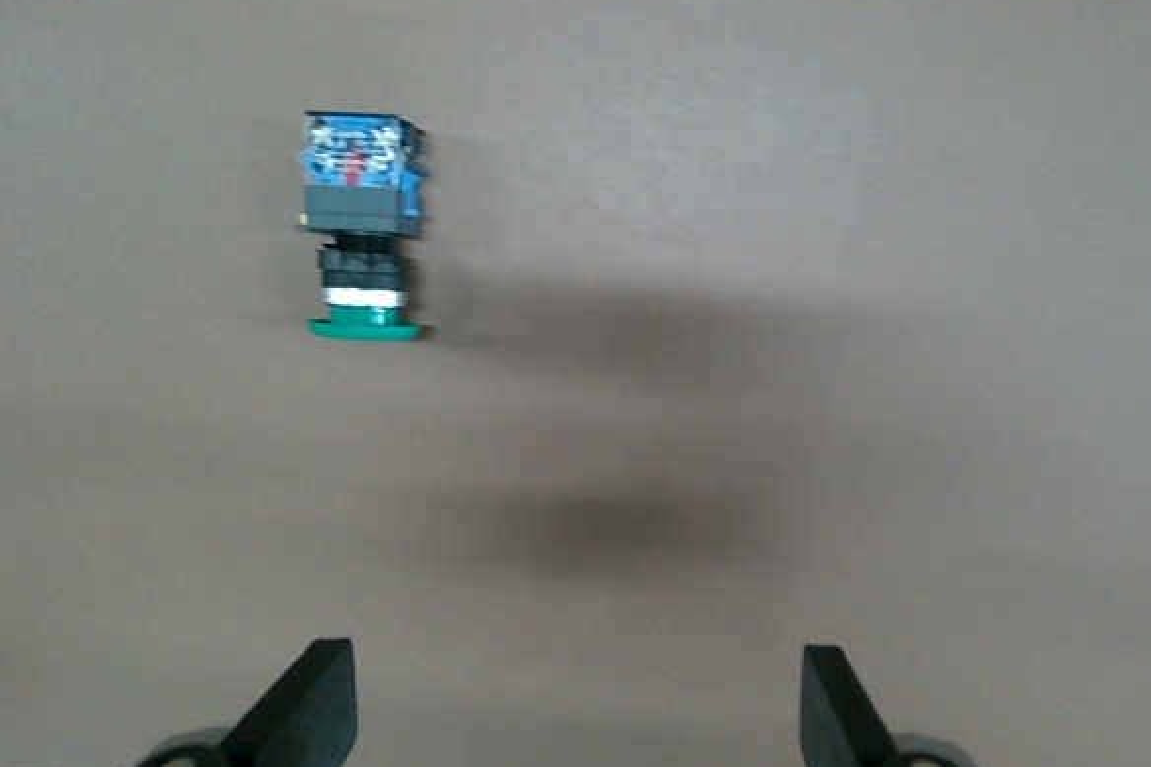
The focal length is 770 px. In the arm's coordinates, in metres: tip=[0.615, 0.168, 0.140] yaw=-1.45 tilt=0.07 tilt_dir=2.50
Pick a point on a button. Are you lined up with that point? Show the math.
Button: pixel (361, 223)
Where the gripper would land: (622, 474)
Gap right in the image ≈ -0.087 m
Gap up in the image ≈ 0.099 m
Image right, in the arm's axes = (cos(yaw), sin(yaw)) = (cos(-1.45), sin(-1.45)) = (0.121, -0.993)
Image up, in the arm's axes = (-sin(yaw), cos(yaw)) = (0.993, 0.121)
Move = gap right × image right + gap up × image up = -0.087 × (0.121, -0.993) + 0.099 × (0.993, 0.121) = (0.088, 0.098) m
Goal = tip + move = (0.615, 0.168) + (0.088, 0.098) = (0.703, 0.266) m
Distance to move = √(0.088² + 0.098²) = 0.132 m
Lined up (within 0.02 m)? 0.132 ≥ 0.02, so no
